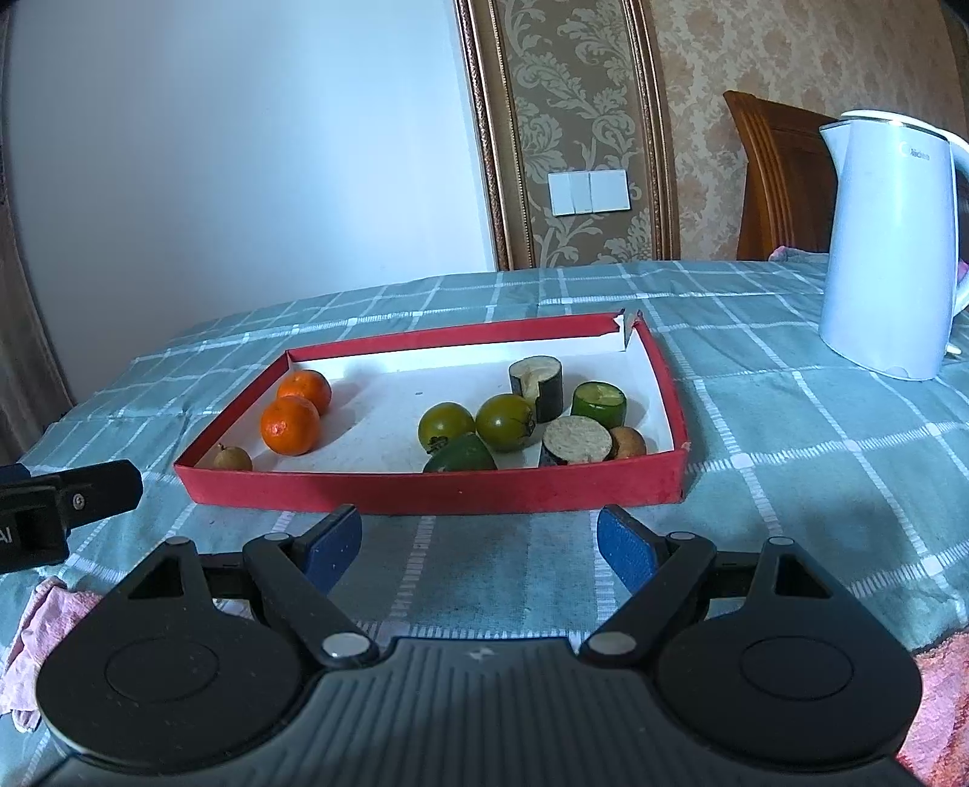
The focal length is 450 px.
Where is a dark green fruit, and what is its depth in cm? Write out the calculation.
Pixel: (506, 419)
Opposite edges: (481, 407), (530, 436)
Size in the image = √((530 - 481)² + (436 - 407)²) = 57 px
True size ≈ 3.4 cm
Depth = focal length · true size / size in the image = 450 · 3.4 / 57 = 26.8 cm
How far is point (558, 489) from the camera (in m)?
0.216
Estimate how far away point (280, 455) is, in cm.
30.9
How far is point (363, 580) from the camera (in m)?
0.205
